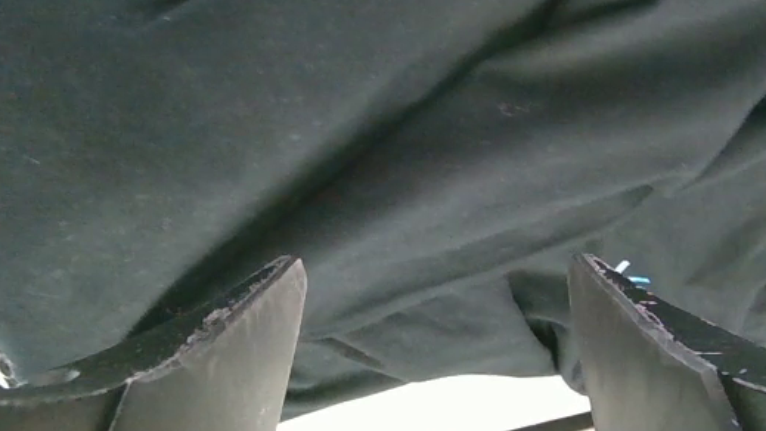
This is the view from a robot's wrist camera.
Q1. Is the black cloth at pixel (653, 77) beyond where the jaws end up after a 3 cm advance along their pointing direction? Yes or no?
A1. Yes

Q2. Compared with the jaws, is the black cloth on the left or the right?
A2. right

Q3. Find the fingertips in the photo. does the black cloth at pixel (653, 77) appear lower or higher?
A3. Higher

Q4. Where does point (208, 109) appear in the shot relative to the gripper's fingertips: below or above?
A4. Above

